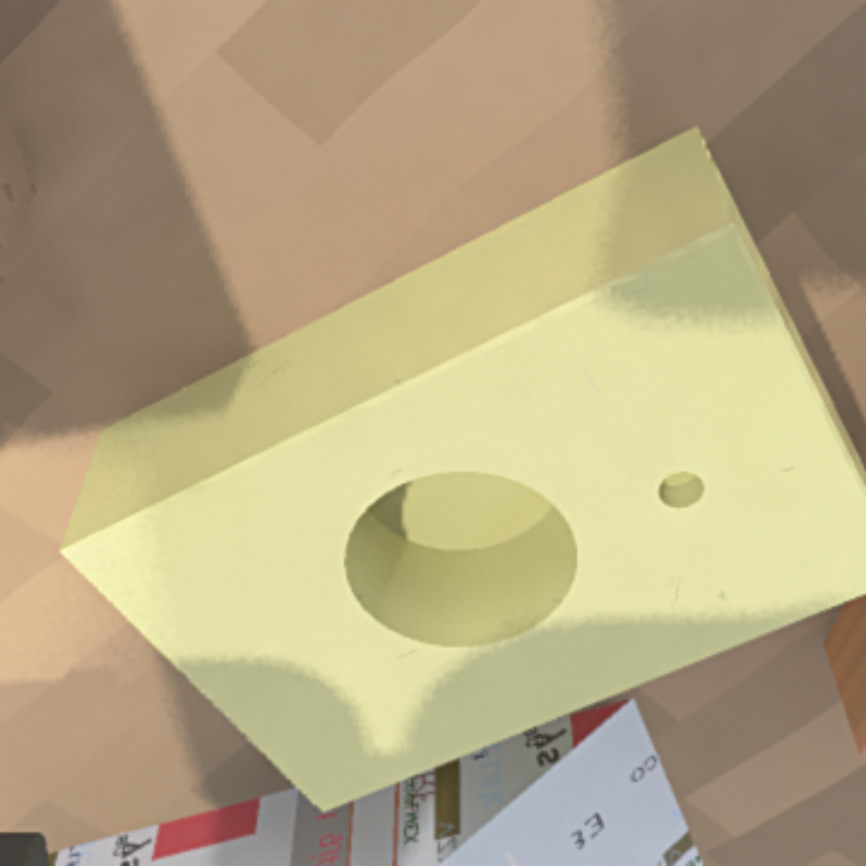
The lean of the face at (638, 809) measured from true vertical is 56°.
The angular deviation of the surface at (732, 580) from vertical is 90°.
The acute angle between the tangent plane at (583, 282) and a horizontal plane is 89°.
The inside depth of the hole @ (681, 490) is 3 mm.
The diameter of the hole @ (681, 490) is 4 mm.
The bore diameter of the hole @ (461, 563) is 22 mm.
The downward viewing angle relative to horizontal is 54°.
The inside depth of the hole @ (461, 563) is 15 mm.
